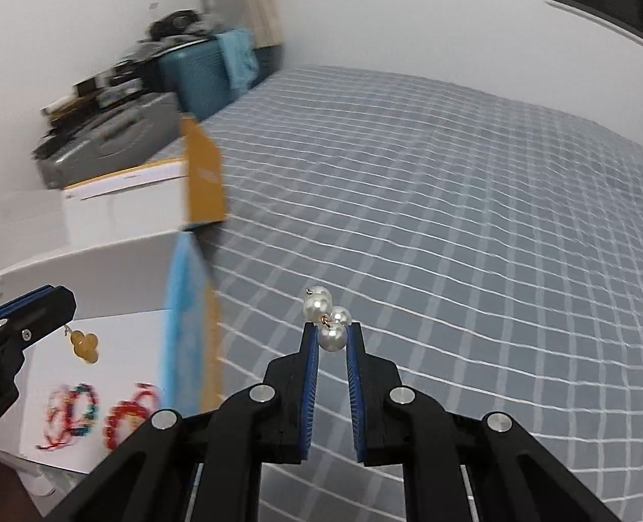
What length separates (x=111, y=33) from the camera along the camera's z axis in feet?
2.175

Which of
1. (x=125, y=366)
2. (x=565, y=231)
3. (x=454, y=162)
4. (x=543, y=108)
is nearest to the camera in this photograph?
(x=125, y=366)

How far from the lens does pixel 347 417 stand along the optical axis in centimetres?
27.4

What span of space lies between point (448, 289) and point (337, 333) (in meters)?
0.302

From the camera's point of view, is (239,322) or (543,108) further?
(543,108)

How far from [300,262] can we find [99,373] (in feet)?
1.022

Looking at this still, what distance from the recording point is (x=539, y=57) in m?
0.667

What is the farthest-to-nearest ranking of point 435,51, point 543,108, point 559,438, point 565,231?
1. point 435,51
2. point 543,108
3. point 565,231
4. point 559,438

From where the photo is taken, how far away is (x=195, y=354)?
253 millimetres

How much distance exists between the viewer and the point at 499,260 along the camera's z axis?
0.414m

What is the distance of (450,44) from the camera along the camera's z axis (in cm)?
79.6

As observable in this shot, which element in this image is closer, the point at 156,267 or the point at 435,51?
the point at 156,267

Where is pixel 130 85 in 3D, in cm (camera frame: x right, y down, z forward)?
(-56.9, -51.1, 70.1)

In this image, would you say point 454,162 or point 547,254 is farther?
point 454,162

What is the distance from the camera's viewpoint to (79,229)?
0.474 m

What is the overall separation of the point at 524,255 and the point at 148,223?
0.630 m

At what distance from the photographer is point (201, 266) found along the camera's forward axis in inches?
12.51

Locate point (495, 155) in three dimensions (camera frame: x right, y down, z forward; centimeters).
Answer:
(41.4, -25.3, 64.4)

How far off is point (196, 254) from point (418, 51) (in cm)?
100.4

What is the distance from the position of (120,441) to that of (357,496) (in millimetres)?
252

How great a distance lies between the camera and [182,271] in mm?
260

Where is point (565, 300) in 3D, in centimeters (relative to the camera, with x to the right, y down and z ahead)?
(34.8, 5.8, 35.1)

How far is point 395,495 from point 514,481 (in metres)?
0.241
